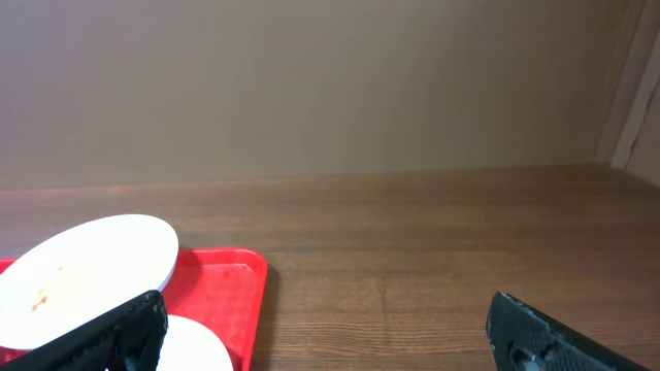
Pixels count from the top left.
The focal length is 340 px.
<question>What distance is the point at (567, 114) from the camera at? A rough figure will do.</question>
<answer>60 cm</answer>
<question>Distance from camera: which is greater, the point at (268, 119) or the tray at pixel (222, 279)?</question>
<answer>the point at (268, 119)</answer>
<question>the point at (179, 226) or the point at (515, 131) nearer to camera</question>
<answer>the point at (179, 226)</answer>
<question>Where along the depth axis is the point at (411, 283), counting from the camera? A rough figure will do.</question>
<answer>36 cm</answer>
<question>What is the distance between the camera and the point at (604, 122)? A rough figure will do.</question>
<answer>60 cm</answer>
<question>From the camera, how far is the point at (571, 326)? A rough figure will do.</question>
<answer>31 cm</answer>
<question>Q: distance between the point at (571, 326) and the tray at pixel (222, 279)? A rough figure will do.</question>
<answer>35 cm</answer>
